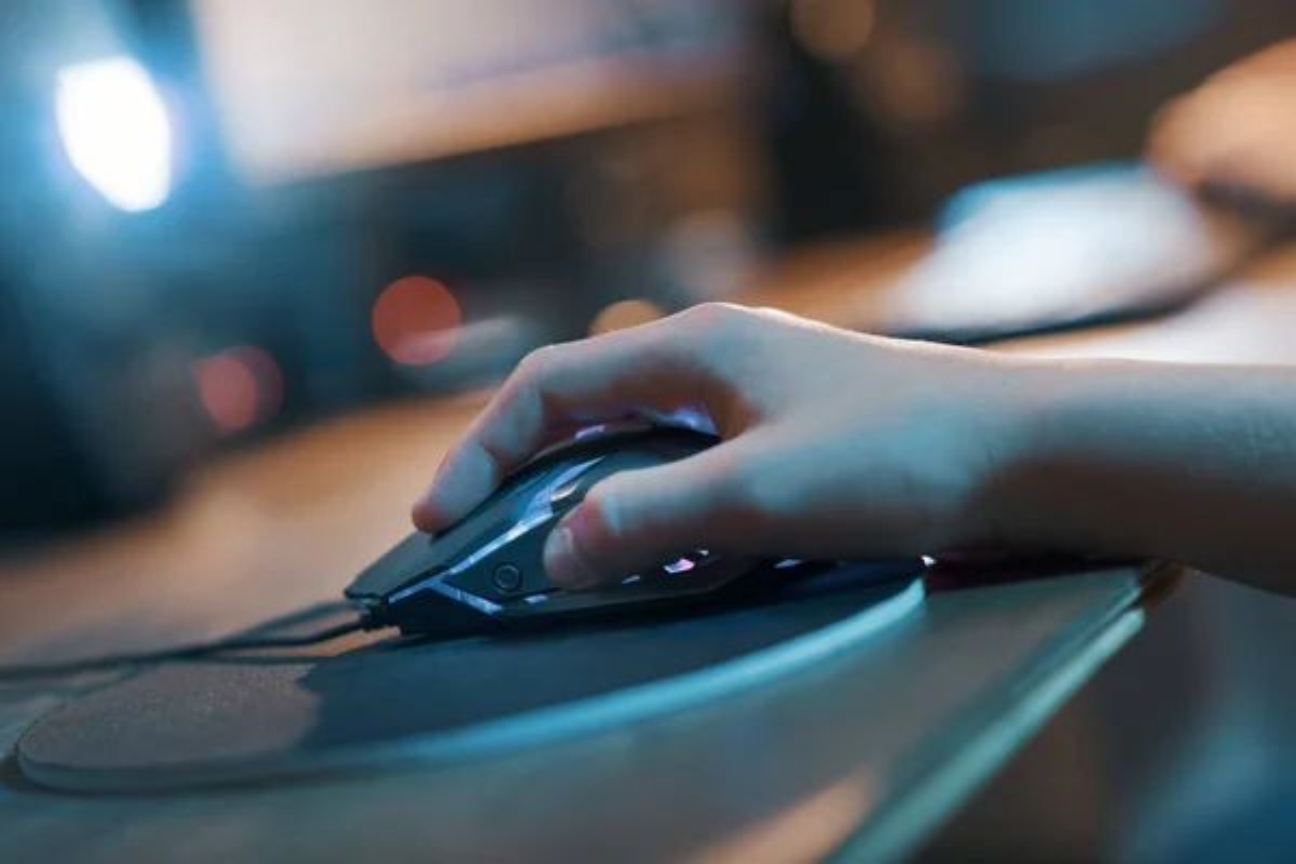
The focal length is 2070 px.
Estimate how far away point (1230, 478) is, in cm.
45.9
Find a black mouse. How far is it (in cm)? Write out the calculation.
Position in the image: (515, 547)
Opposite edges: (351, 599), (718, 439)
Size in the image = √((718 - 351)² + (599 - 439)²) = 400 px
Actual size ≈ 9.6 cm
Depth = focal length × actual size / size in the image = 2070 × 9.6 / 400 = 49.7 cm
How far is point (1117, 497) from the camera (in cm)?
46.2
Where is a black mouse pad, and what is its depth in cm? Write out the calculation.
Position in the image: (439, 694)
Opposite edges: (18, 752), (919, 610)
Size in the image = √((919 - 18)² + (752 - 610)²) = 912 px
Actual size ≈ 19.8 cm
Depth = focal length × actual size / size in the image = 2070 × 19.8 / 912 = 44.9 cm
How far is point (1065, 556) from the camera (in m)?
0.477
